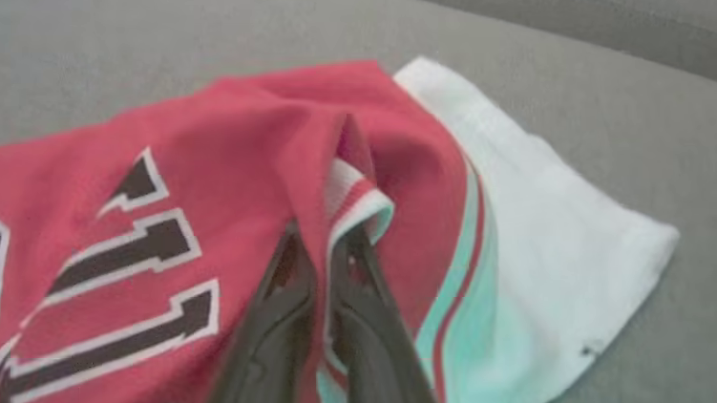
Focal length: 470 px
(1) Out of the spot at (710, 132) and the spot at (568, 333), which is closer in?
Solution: spot at (568, 333)
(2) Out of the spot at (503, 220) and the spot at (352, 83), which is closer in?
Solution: spot at (352, 83)
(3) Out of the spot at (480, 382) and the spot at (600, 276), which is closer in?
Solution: spot at (480, 382)
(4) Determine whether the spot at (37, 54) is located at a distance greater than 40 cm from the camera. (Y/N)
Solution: N.
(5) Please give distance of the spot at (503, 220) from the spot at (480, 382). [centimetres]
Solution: 6.3
